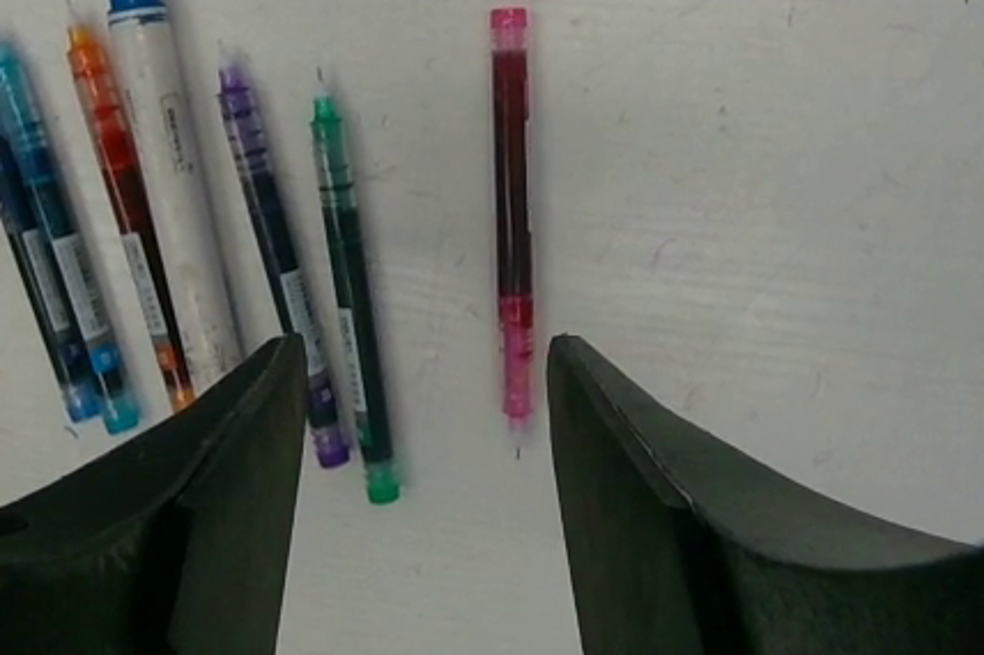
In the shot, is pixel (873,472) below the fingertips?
Yes.
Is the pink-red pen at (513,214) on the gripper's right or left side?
My answer: right.
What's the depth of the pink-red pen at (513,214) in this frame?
Somewhere near 24.1 centimetres.
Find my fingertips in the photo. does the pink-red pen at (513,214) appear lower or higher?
The pink-red pen at (513,214) is higher in the photo.
